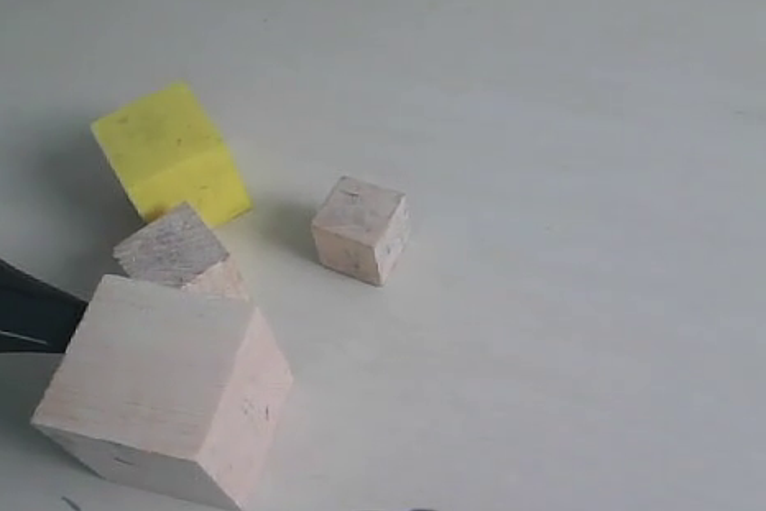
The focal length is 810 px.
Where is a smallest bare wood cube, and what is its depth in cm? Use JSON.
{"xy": [360, 230], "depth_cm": 43.5}
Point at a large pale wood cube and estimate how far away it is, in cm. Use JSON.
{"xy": [166, 391], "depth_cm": 35.5}
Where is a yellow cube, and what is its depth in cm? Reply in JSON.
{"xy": [170, 158], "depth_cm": 44.9}
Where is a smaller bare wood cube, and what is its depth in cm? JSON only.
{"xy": [175, 252], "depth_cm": 41.8}
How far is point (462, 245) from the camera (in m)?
0.472
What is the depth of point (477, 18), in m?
0.560
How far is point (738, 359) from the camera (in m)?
0.419
